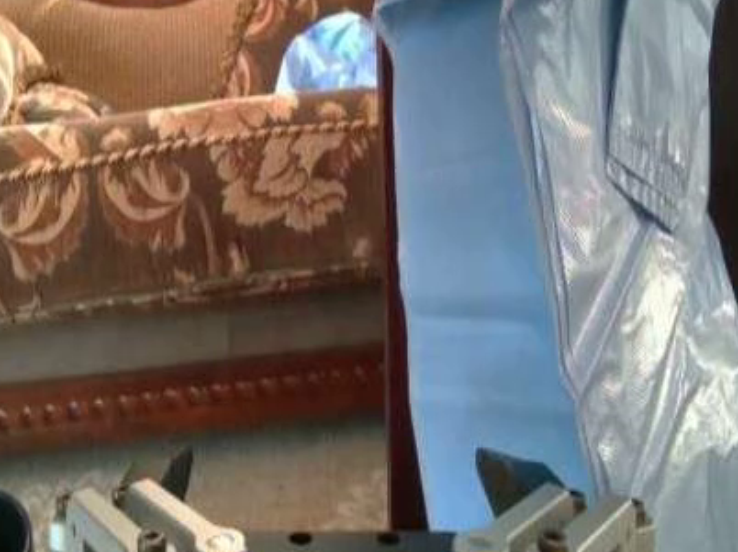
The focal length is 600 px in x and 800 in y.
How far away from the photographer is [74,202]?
82.2 centimetres

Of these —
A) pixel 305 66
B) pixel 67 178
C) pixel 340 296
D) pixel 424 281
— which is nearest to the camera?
pixel 424 281

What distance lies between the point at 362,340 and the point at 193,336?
0.282 meters

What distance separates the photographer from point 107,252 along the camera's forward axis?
832 millimetres

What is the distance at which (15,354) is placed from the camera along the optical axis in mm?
896

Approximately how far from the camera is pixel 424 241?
0.286m

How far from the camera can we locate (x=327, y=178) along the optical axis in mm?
886

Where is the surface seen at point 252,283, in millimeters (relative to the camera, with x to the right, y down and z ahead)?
(-175, 8, 877)

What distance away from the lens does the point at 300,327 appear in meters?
0.989

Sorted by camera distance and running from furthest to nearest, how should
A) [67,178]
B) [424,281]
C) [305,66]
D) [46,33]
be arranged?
[46,33] > [305,66] > [67,178] > [424,281]

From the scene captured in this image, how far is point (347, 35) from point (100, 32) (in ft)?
2.565

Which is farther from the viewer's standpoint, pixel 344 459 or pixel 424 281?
pixel 344 459

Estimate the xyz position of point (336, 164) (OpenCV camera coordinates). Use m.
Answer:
(-0.050, -0.125, 0.889)

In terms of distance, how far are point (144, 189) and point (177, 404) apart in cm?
28.3

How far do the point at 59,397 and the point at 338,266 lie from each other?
19.19 inches

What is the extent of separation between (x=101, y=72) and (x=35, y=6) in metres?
0.254

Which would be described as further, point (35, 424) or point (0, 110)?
point (0, 110)

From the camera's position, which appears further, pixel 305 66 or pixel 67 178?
pixel 305 66

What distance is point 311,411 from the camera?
3.296 feet

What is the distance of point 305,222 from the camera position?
0.881 m

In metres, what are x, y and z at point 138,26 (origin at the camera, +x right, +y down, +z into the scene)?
(-0.662, -0.538, 1.638)

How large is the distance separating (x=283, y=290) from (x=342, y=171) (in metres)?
0.184

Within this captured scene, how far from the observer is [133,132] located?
0.855 metres
